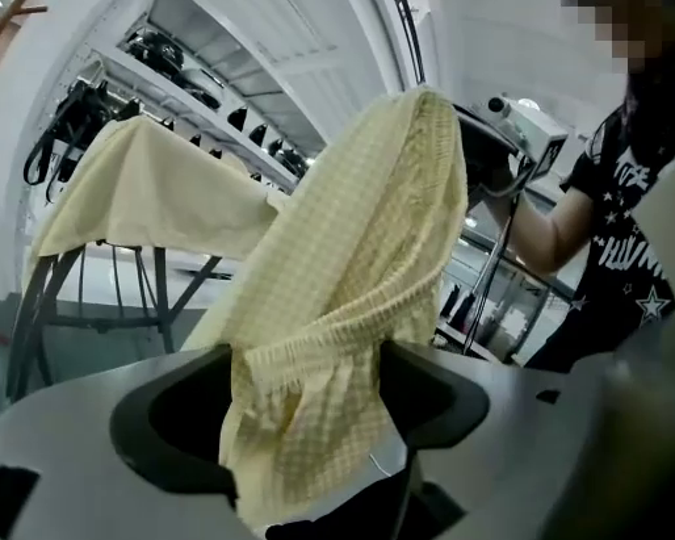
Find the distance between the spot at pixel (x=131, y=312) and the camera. 0.75 m
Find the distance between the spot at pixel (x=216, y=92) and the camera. 0.66 m
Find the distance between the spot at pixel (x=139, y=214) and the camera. 0.17 m
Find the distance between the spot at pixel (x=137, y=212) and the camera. 0.16 m
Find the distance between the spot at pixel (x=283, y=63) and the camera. 1.61 m
